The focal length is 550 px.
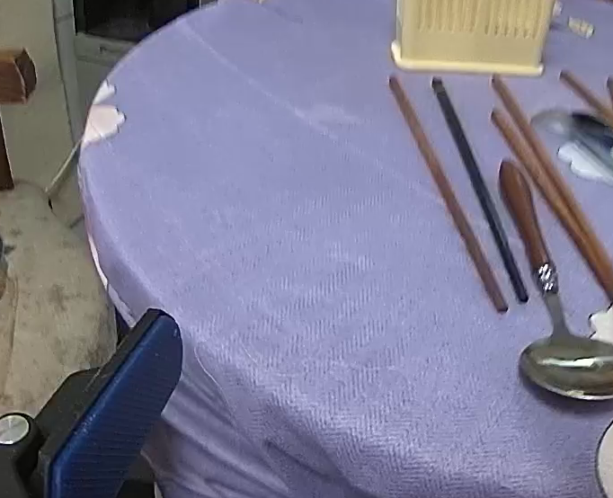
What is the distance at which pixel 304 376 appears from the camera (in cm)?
20.0

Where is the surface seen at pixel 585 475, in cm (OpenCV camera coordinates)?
(8.8, 8.0, 15.7)

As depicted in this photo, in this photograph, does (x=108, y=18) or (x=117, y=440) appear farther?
(x=108, y=18)

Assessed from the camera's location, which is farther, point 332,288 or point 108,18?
point 108,18

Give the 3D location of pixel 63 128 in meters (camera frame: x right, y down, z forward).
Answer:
(-0.544, -0.239, 1.118)

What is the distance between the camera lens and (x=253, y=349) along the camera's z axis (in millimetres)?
210

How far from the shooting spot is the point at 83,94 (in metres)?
1.099

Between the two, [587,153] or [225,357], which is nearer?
[225,357]

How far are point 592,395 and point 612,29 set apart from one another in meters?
0.578

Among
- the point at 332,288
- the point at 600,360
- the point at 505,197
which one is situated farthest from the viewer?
the point at 505,197

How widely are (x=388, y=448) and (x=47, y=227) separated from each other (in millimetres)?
377

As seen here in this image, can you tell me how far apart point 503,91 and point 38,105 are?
96.8cm

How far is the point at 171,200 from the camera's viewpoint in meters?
0.287

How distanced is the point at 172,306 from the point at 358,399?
3.43 inches

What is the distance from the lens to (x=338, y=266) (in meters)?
0.246

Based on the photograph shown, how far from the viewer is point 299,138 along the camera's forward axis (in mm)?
337

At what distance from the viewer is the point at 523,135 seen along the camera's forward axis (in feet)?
1.124

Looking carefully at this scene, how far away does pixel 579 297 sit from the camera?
22.3 centimetres

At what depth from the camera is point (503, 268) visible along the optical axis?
9.49 inches

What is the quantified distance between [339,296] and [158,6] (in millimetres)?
882

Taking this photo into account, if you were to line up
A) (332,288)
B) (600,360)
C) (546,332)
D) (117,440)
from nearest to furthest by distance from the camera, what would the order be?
(117,440), (600,360), (546,332), (332,288)

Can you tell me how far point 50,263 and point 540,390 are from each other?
1.189 ft

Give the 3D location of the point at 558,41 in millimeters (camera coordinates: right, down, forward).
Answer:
(266, -217, 514)
